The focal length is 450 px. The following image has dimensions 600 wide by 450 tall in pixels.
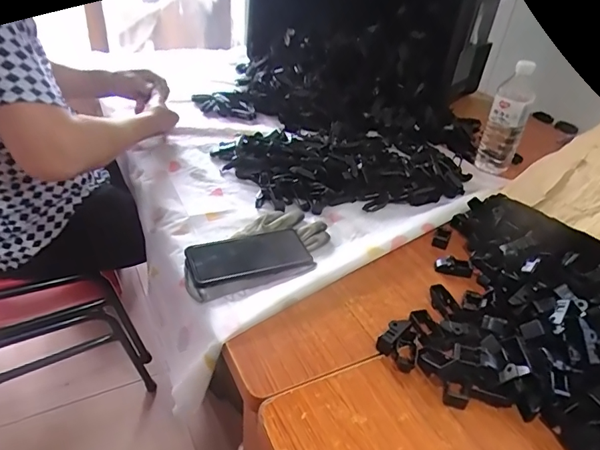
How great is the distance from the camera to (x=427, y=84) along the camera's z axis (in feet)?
3.384

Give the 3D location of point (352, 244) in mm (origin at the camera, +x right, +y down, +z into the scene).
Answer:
(77, 29, 667)

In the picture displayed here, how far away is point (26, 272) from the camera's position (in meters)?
0.788

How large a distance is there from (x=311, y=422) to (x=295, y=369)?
2.34 inches

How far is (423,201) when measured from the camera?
78.1cm

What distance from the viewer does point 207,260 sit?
590mm

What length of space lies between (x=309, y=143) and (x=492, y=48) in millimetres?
679

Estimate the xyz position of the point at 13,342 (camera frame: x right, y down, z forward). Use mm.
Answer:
(-524, 214, 830)

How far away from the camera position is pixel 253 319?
54.3 cm

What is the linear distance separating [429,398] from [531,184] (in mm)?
361

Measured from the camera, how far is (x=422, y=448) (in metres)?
0.427

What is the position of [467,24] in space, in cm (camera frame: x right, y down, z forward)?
(35.7, -42.8, 96.8)

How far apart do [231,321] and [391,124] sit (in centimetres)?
62.1

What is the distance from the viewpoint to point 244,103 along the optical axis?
3.441 feet

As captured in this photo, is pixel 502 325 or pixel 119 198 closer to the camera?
pixel 502 325

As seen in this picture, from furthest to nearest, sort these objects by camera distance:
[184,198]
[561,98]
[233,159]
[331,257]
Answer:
[561,98] → [233,159] → [184,198] → [331,257]

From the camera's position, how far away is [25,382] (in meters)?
1.029

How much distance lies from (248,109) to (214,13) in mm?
1322

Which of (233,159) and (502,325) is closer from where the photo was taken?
(502,325)

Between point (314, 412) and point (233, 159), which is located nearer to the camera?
point (314, 412)

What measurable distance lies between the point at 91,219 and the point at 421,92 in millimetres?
744

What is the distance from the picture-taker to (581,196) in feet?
1.898

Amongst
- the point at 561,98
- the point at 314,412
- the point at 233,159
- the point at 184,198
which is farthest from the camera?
the point at 561,98
